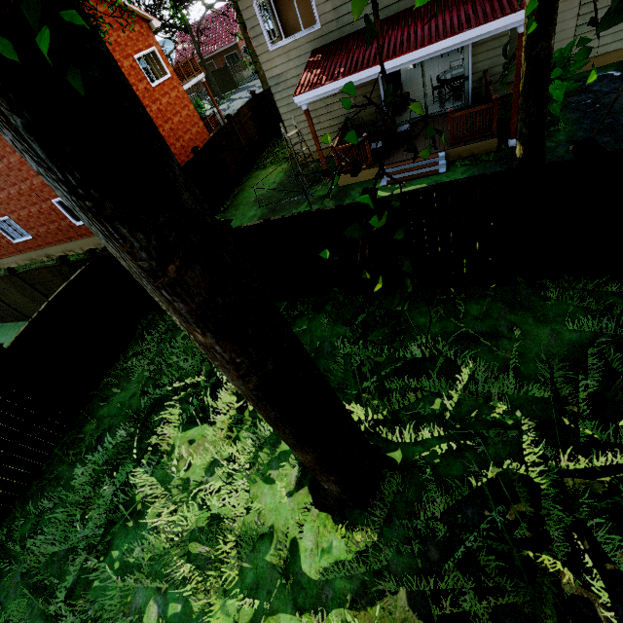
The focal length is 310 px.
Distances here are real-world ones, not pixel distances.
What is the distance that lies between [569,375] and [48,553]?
9623mm

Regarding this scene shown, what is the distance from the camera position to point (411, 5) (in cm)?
952

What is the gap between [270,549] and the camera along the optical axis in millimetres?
4645

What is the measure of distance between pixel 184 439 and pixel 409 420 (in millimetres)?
4568

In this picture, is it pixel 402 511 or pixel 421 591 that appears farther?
pixel 402 511

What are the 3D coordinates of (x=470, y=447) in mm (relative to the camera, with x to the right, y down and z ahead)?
(2353, 2008, 4605)

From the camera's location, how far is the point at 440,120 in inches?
439

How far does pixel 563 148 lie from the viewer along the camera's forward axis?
8.28 metres

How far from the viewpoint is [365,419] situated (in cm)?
547

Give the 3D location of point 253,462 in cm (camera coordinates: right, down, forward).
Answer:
(-105, 274, 564)

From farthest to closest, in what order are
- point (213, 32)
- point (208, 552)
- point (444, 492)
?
point (213, 32)
point (208, 552)
point (444, 492)

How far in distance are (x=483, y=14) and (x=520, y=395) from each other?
894 cm

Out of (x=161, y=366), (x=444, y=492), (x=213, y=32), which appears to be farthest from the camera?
(x=213, y=32)

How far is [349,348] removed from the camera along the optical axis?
21.7 ft

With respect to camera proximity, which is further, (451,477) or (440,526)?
(451,477)

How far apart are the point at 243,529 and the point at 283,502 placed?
0.74 m

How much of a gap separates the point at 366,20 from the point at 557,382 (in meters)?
5.45

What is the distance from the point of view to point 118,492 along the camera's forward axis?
613 centimetres

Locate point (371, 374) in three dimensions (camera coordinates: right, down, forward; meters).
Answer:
(1.16, 1.22, 6.04)

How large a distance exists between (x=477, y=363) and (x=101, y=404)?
8.81m

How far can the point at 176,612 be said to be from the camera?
14.9 ft

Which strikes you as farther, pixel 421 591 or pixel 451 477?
pixel 451 477

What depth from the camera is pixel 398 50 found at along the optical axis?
8.25 m
